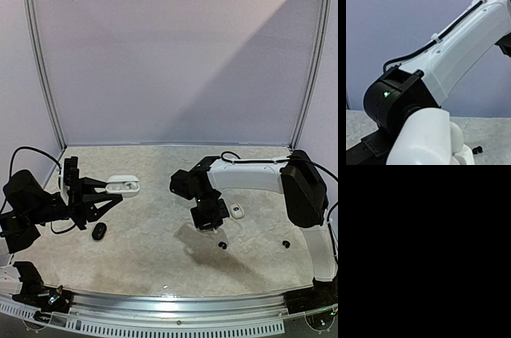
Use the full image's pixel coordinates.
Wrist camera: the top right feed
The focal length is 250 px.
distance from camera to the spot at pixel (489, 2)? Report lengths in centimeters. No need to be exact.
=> Its depth is about 33 centimeters.
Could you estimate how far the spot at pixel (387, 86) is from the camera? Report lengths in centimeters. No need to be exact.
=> It's 28 centimeters away.
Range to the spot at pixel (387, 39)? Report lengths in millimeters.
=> The camera is 873 millimeters from the spot at pixel (387, 39).
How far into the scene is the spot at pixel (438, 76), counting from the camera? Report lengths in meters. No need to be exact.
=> Around 0.29 meters.
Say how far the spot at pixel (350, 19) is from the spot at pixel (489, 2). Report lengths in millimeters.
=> Estimated: 690 millimeters.
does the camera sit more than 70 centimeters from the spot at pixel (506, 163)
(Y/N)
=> N
